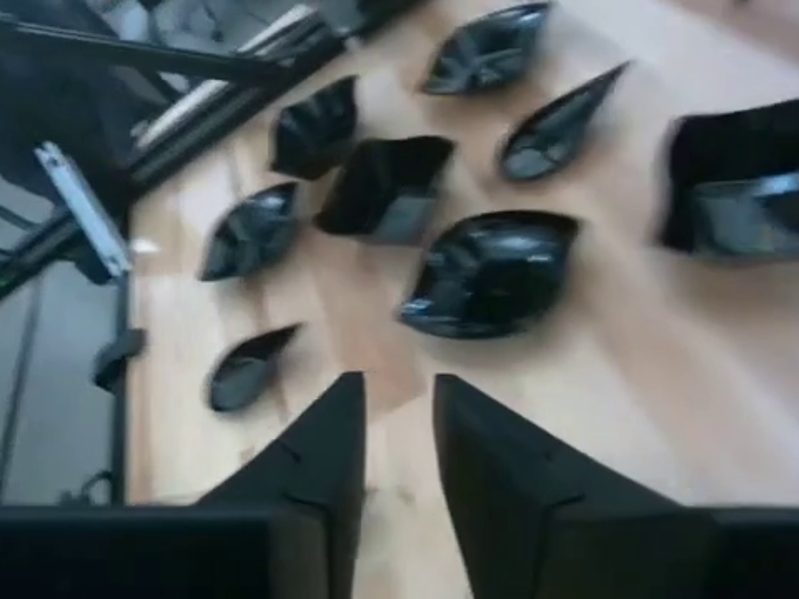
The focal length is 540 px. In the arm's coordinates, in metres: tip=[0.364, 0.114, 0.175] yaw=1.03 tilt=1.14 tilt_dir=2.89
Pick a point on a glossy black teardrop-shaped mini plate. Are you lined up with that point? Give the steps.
Glossy black teardrop-shaped mini plate: pixel (490, 283)
Going straight down, the gripper lands at: (599, 578)
Offset right in the image ≈ -0.008 m
Offset up in the image ≈ 0.139 m
Image right, in the arm's axes = (cos(yaw), sin(yaw)) = (cos(1.03), sin(1.03)) = (0.515, 0.857)
Image up, in the arm's axes = (-sin(yaw), cos(yaw)) = (-0.857, 0.515)
Move = offset right · image right + offset up · image up = -0.008 · (0.515, 0.857) + 0.139 · (-0.857, 0.515) = (-0.123, 0.065) m
New position = tip + move = (0.364, 0.114) + (-0.123, 0.065) = (0.241, 0.179) m
Distance to move = √((-0.123)² + 0.065²) = 0.139 m
Lined up (within 0.02 m)? 0.139 ≥ 0.02, so no
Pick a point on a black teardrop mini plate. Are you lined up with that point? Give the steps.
Black teardrop mini plate: pixel (257, 230)
Going straight down, the gripper lands at: (599, 578)
Offset right in the image ≈ -0.178 m
Offset up in the image ≈ 0.270 m
Image right, in the arm's axes = (cos(yaw), sin(yaw)) = (cos(1.03), sin(1.03)) = (0.515, 0.857)
Image up, in the arm's axes = (-sin(yaw), cos(yaw)) = (-0.857, 0.515)
Move = offset right · image right + offset up · image up = -0.178 · (0.515, 0.857) + 0.270 · (-0.857, 0.515) = (-0.323, -0.013) m
New position = tip + move = (0.364, 0.114) + (-0.323, -0.013) = (0.041, 0.101) m
Distance to move = √((-0.323)² + (-0.013)²) = 0.323 m
Lined up (within 0.02 m)? 0.323 ≥ 0.02, so no
